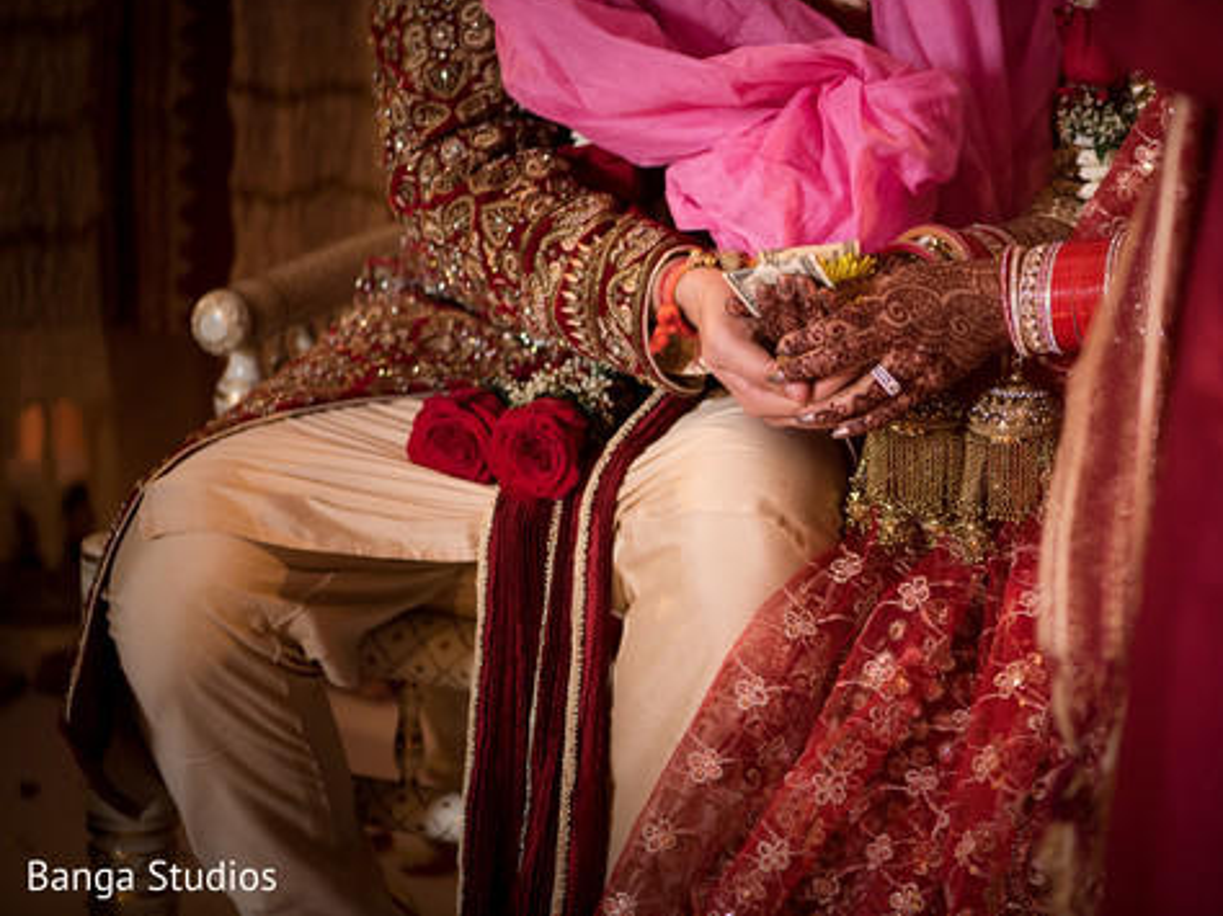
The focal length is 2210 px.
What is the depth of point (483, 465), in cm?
150.6
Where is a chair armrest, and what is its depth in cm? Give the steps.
Pixel: (285, 292)
Opposite edges: (194, 339), (401, 236)
Size in pixels = sqrt((401 - 194)^2 + (339 - 236)^2) = 231 px
Actual size: about 18.2 cm
Distance from the camera = focal length * actual size / size in pixels = 2210 * 18.2 / 231 = 174.1 cm
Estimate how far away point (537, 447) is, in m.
1.484
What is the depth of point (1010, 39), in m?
1.579
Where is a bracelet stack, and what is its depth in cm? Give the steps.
Pixel: (1053, 295)
Opposite edges: (1017, 354), (1090, 241)
Size in pixels = sqrt((1090 - 1017)^2 + (354 - 241)^2) = 135 px
Actual size: about 8.1 cm
Distance from the camera = focal length * actual size / size in pixels = 2210 * 8.1 / 135 = 132.6 cm
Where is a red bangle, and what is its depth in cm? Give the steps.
Pixel: (1077, 290)
Opposite edges: (1061, 349), (1087, 241)
Size in pixels = sqrt((1087 - 1061)^2 + (349 - 241)^2) = 111 px
Actual size: about 6.7 cm
Distance from the camera = focal length * actual size / size in pixels = 2210 * 6.7 / 111 = 133.4 cm
